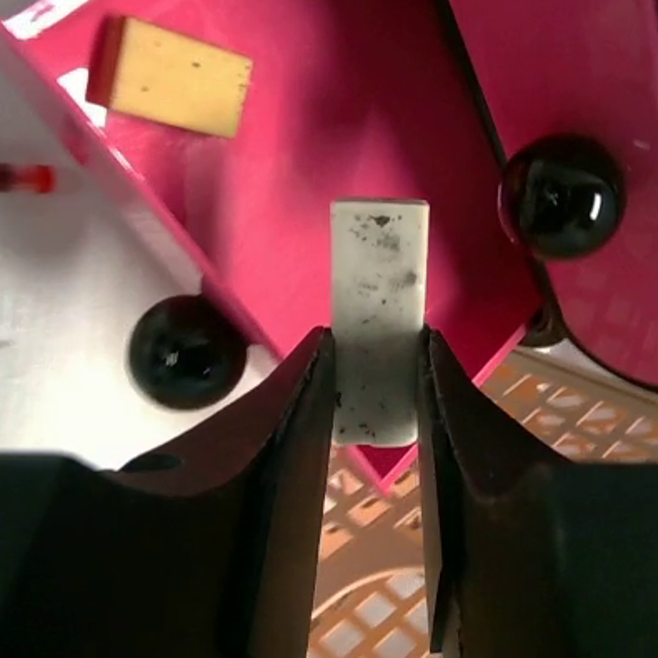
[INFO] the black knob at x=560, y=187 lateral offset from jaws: right: 4 cm
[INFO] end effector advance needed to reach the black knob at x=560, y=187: 3 cm
